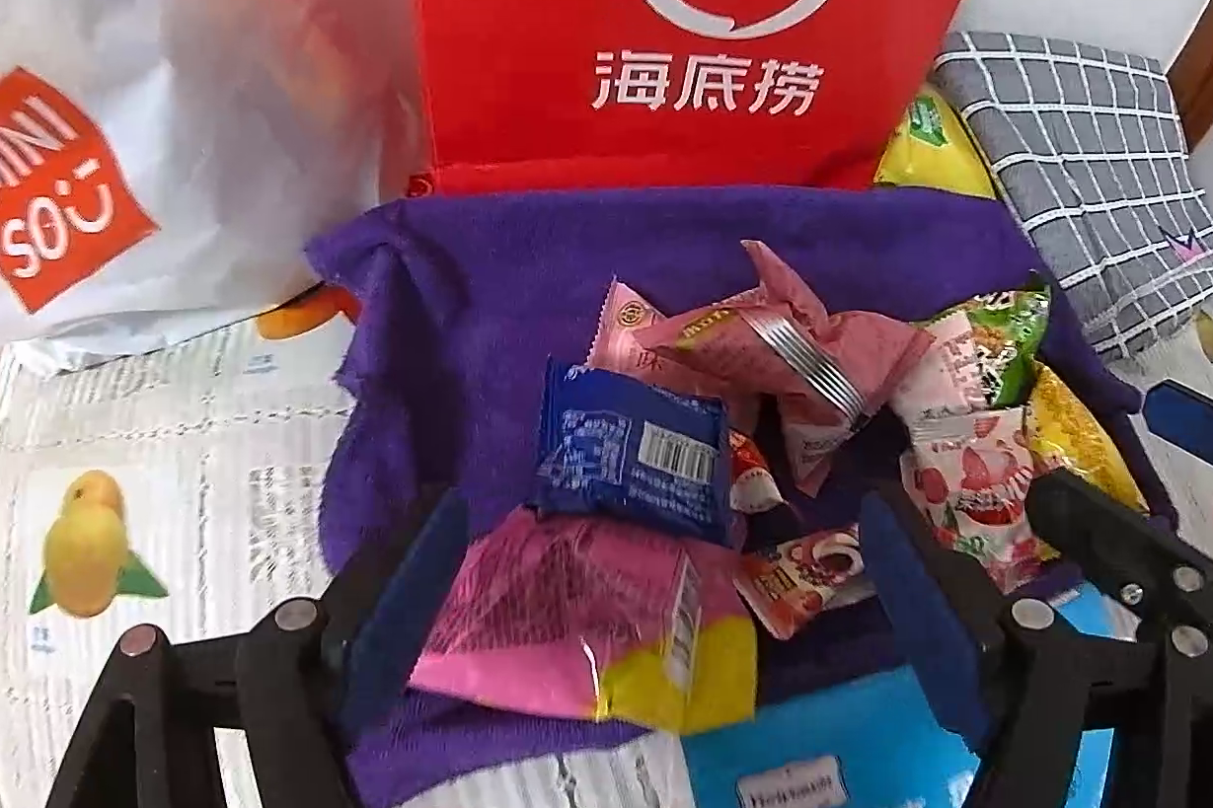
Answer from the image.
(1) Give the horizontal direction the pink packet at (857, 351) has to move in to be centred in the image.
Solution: Left.
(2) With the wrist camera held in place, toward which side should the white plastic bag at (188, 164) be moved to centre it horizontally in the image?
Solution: Right.
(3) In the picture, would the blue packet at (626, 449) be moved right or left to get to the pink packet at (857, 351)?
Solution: Right.
